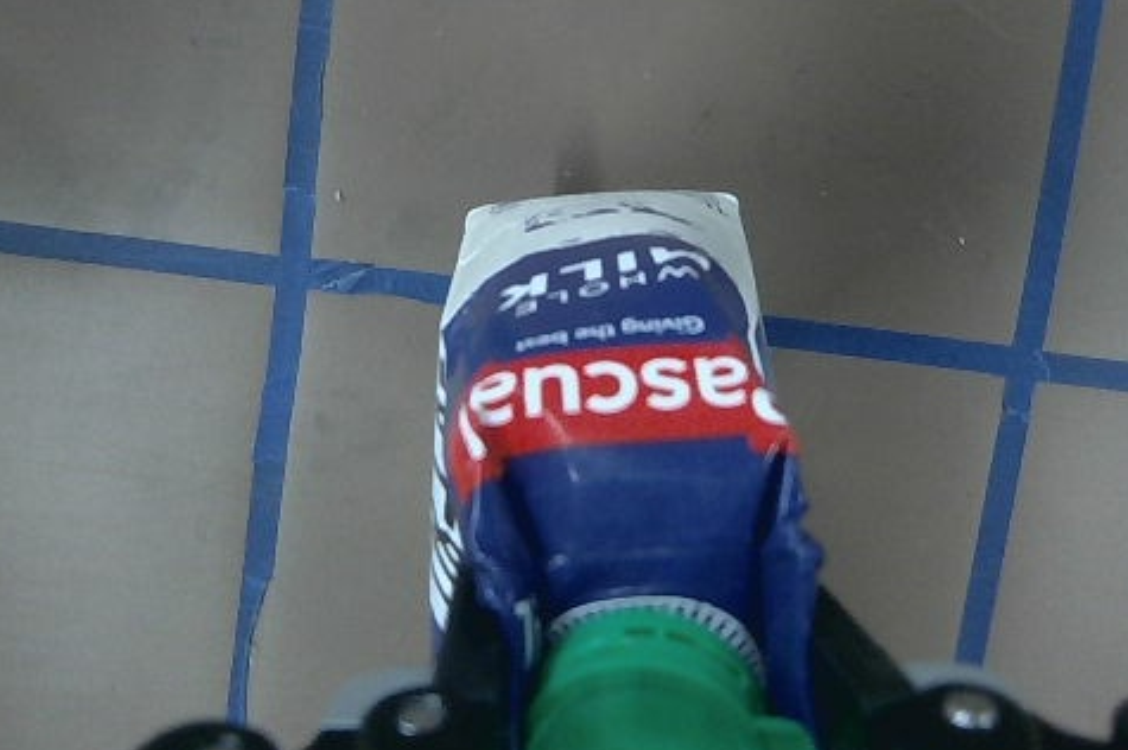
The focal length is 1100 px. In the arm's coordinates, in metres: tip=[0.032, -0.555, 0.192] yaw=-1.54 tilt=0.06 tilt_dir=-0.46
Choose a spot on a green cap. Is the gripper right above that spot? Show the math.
Green cap: at (647, 696)
Going straight down, the gripper lands at: (635, 616)
Error right in the image ≈ -0.002 m
Error up in the image ≈ 0.005 m (as if seen from straight overhead; perspective puts the point's pixel below the landing spot)
Image right, in the arm's axes = (cos(yaw), sin(yaw)) = (cos(-1.54), sin(-1.54)) = (0.031, -1.000)
Image up, in the arm's axes = (-sin(yaw), cos(yaw)) = (1.000, 0.031)
Move = error right × image right + error up × image up = -0.002 × (0.031, -1.000) + 0.005 × (1.000, 0.031) = (0.005, 0.002) m
New position = tip + move = (0.032, -0.555) + (0.005, 0.002) = (0.037, -0.553) m
Length of the move = √(0.005² + 0.002²) = 0.005 m
Lined up (within 0.02 m)? 0.005 < 0.02, so yes
